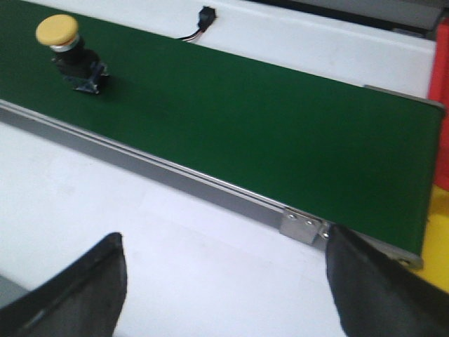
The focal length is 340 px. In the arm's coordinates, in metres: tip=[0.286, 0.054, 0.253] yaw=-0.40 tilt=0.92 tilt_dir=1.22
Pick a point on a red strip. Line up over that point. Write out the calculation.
Red strip: at (442, 63)
Spot straight below the gripper: (245, 323)
Gap right in the picture ~ 0.240 m
Gap up in the picture ~ 0.274 m
Picture right, in the arm's axes = (cos(yaw), sin(yaw)) = (cos(-0.40), sin(-0.40)) = (0.921, -0.389)
Picture up, in the arm's axes = (-sin(yaw), cos(yaw)) = (0.389, 0.921)
Move = gap right * picture right + gap up * picture up = 0.240 * (0.921, -0.389) + 0.274 * (0.389, 0.921) = (0.328, 0.159) m
Goal = tip + move = (0.286, 0.054) + (0.328, 0.159) = (0.614, 0.213) m
Length of the move = sqrt(0.328**2 + 0.159**2) = 0.365 m
Already lined up (within 0.02 m)? 0.365 >= 0.02, so no
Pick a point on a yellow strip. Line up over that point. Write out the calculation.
Yellow strip: at (439, 245)
Spot straight below the gripper: (245, 323)
Gap right in the picture ~ 0.189 m
Gap up in the picture ~ 0.074 m
Picture right, in the arm's axes = (cos(yaw), sin(yaw)) = (cos(-0.40), sin(-0.40)) = (0.921, -0.389)
Picture up, in the arm's axes = (-sin(yaw), cos(yaw)) = (0.389, 0.921)
Move = gap right * picture right + gap up * picture up = 0.189 * (0.921, -0.389) + 0.074 * (0.389, 0.921) = (0.203, -0.005) m
Goal = tip + move = (0.286, 0.054) + (0.203, -0.005) = (0.489, 0.049) m
Length of the move = sqrt(0.203**2 + (-0.005)**2) = 0.203 m
Already lined up (within 0.02 m)? 0.203 >= 0.02, so no
